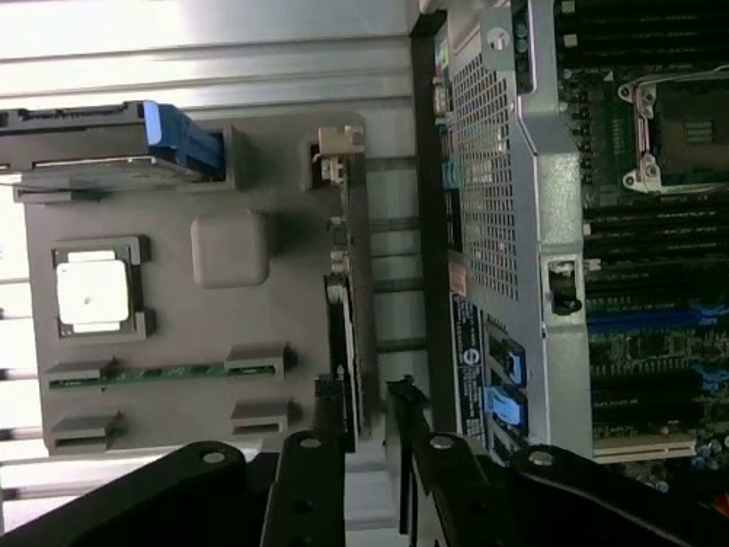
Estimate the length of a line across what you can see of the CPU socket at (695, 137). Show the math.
Actual span ≈ 7.3 cm
Edge pixels: (693, 75), (698, 191)
Apparent span = sqrt((698 - 693)^2 + (191 - 75)^2) = 116 px
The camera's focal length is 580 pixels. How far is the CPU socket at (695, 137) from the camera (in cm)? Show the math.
Depth = focal length * actual span / apparent span = 580 * 7.3 / 116 = 36.5 cm
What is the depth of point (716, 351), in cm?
36.5
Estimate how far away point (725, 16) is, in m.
0.356
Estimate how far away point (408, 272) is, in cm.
37.8
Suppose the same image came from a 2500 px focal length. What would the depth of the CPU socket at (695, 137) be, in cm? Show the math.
Depth = focal length * actual span / apparent span = 2500 * 7.3 / 116 = 157.3 cm
